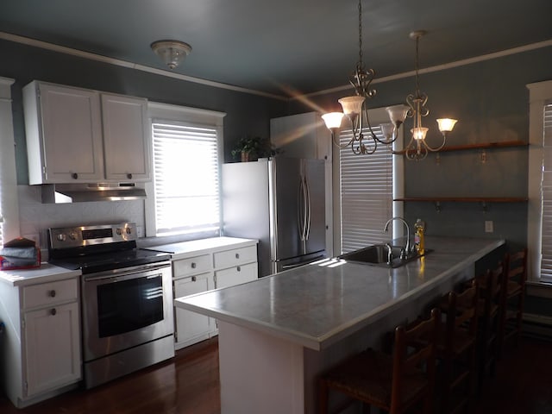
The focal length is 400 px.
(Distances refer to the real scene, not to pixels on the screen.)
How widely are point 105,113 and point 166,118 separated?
782mm

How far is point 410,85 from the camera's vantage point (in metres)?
4.14

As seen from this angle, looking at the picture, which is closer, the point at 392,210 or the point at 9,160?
the point at 9,160

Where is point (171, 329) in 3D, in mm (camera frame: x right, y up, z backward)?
(-872, -1015, -3311)

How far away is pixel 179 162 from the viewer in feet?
13.1

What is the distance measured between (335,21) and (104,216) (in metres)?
2.45

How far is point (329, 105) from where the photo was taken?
187 inches

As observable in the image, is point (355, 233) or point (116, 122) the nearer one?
point (116, 122)

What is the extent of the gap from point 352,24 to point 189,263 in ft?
7.55

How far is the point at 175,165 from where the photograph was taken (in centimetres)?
396

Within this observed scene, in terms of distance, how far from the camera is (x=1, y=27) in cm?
275

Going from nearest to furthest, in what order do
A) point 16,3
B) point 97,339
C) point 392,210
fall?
point 16,3 < point 97,339 < point 392,210

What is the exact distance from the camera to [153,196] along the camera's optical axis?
3777 millimetres

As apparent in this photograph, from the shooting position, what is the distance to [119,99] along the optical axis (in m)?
3.24

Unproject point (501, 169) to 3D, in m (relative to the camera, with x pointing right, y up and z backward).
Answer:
(2.07, 0.34, -3.65)

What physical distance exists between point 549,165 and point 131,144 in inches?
141

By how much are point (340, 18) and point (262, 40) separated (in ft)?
2.19

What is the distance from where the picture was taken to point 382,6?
257 cm

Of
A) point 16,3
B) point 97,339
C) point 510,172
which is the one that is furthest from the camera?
point 510,172

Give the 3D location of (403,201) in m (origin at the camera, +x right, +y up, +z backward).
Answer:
(1.34, 0.06, -4.18)

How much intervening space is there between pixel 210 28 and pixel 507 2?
197cm

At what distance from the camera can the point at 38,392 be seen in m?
2.59

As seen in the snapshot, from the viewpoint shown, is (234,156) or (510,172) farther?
(234,156)
